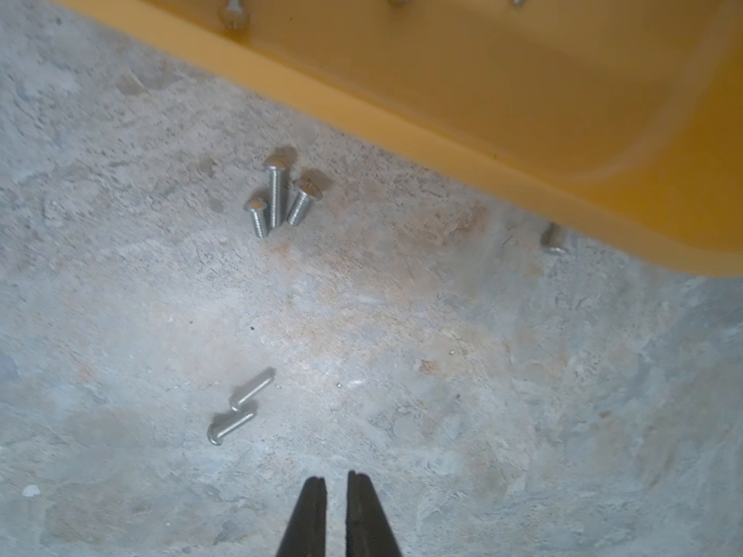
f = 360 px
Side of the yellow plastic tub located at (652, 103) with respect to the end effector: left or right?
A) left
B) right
B)
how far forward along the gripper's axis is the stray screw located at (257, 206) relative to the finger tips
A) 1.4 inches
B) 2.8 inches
B)
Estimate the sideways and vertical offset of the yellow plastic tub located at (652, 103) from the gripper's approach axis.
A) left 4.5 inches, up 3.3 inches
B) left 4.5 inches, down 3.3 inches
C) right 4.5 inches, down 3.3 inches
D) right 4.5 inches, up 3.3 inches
D)
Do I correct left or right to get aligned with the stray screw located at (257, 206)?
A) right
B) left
B)
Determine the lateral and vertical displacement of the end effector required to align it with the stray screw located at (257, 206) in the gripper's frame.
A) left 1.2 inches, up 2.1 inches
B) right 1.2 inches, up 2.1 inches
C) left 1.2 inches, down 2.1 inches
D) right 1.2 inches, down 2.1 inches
A)
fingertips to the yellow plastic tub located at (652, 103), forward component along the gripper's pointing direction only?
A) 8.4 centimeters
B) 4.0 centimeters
A)
